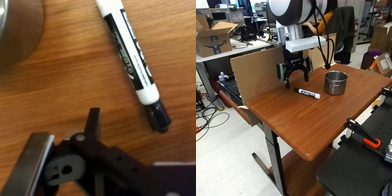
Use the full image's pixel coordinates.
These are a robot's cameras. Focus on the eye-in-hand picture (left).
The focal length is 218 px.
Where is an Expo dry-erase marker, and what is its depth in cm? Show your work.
Position in the image: (135, 62)
Opposite edges: (124, 66), (144, 58)
Apparent span = sqrt((144 - 124)^2 + (66 - 58)^2) = 22 px
Physical span ≈ 1.7 cm
Distance from the camera = focal length * physical span / apparent span = 218 * 1.7 / 22 = 16.8 cm
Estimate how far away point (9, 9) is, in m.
0.118
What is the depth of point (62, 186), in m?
0.210
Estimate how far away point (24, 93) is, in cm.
19.7
